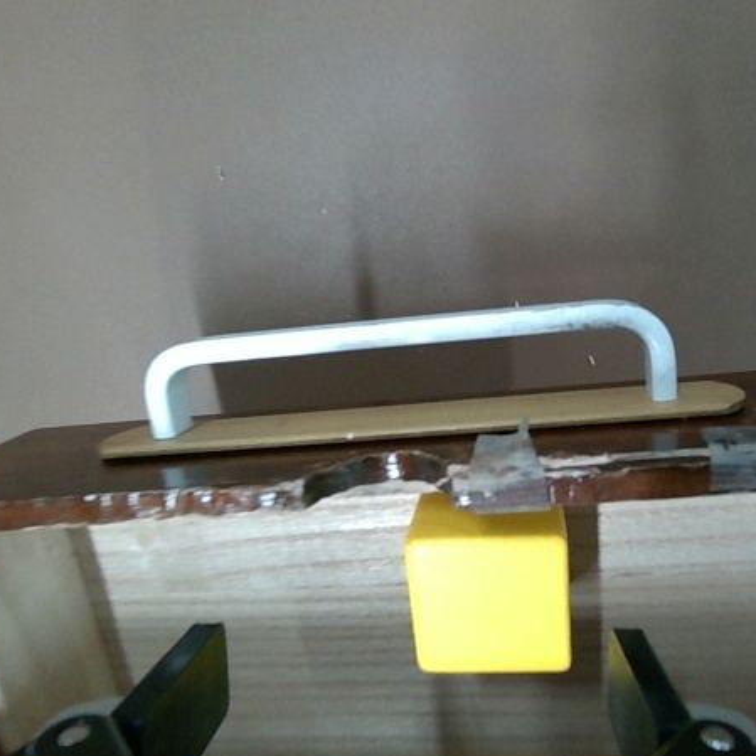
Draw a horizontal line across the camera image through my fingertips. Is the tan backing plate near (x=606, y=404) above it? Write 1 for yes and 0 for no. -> 1.
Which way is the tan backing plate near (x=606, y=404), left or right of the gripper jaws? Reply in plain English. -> To grasp the tan backing plate near (x=606, y=404), the jaws have to slide right.
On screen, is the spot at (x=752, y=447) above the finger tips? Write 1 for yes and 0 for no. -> 1.
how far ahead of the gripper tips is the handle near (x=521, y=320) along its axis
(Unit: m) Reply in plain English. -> The approach-axis offset between the TCP and the handle near (x=521, y=320) is 0.037 m.
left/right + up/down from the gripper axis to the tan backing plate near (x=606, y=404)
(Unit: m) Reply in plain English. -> In the gripper's frame, pointing the fingers straight at the tan backing plate near (x=606, y=404) calls for a shift of 0.053 m to the right and 0.056 m up.
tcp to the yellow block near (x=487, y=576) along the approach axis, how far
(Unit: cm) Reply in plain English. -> In the gripper's forward direction, the gap from the tips to the yellow block near (x=487, y=576) measures 3.6 cm.
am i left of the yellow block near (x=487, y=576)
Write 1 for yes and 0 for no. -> 1
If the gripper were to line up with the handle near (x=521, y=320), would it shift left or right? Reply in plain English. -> The side of the gripper that the handle near (x=521, y=320) is on is the right.
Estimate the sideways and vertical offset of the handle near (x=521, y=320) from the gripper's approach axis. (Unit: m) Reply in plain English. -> To center the handle near (x=521, y=320) on the tool axis, the gripper moves 0.027 m to the right and 0.081 m up.
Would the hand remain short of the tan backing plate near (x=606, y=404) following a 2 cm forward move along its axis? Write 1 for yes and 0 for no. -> 1
